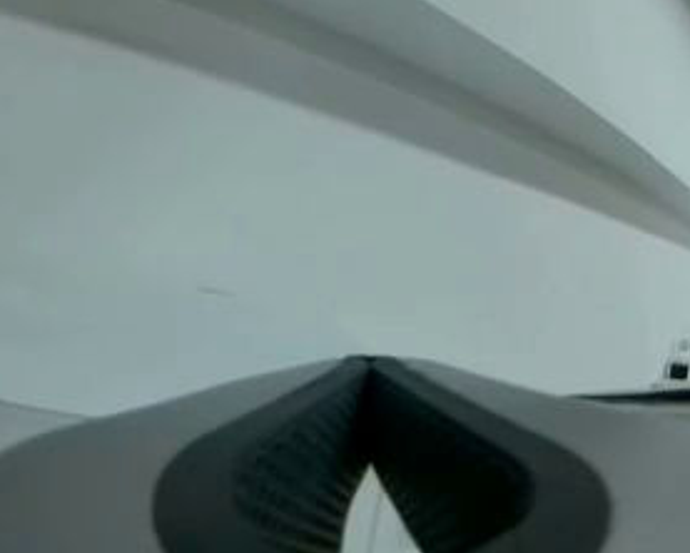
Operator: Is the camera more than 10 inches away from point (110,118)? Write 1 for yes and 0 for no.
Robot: 1
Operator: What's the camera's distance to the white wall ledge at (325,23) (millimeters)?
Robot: 510 millimeters.
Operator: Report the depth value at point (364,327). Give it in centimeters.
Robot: 60.1 centimeters.
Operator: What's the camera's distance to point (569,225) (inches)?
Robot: 33.8 inches.
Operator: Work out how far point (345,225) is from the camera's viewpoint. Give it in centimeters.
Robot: 57.0 centimeters.
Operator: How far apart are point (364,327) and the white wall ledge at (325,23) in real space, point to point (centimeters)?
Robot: 49.5 centimeters.
